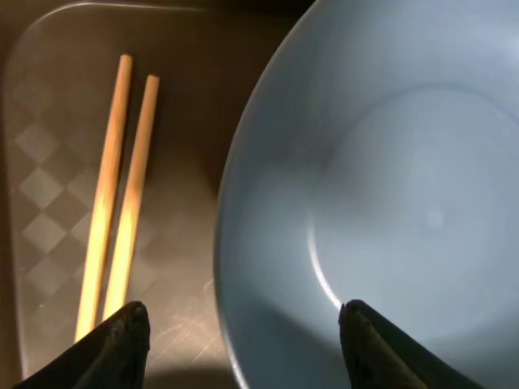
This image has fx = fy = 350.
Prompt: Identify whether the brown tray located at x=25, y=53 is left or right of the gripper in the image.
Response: Left

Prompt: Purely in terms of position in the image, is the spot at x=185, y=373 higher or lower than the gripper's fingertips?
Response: Lower

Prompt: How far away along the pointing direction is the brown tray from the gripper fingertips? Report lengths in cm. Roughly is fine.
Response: 7 cm

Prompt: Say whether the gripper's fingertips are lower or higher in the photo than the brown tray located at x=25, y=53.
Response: Lower

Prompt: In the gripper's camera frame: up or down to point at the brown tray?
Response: Up

